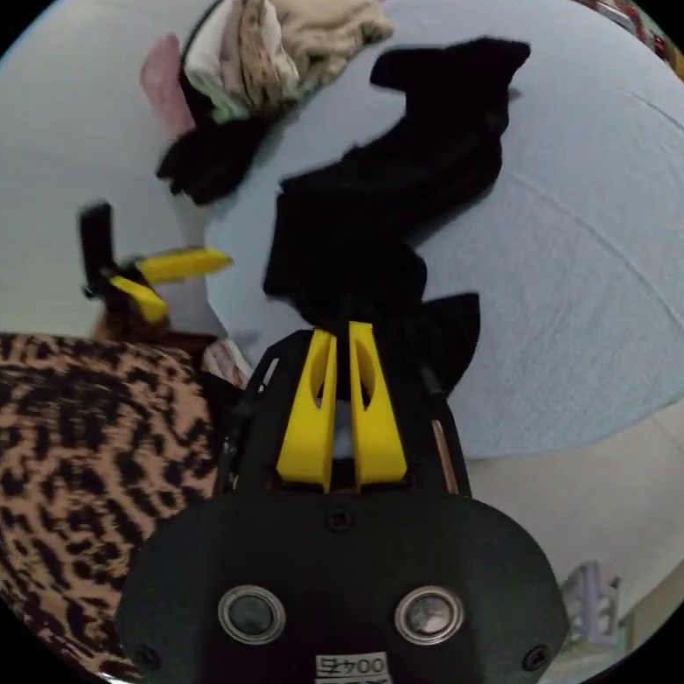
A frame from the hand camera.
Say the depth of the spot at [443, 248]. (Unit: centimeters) 34.3 cm
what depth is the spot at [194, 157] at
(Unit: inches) 24.9 in
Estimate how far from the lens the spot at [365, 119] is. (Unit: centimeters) 41.1 cm
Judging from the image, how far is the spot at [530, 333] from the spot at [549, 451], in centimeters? 17.0 cm
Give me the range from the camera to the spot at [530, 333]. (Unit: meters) 0.272 m
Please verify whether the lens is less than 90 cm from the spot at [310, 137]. yep
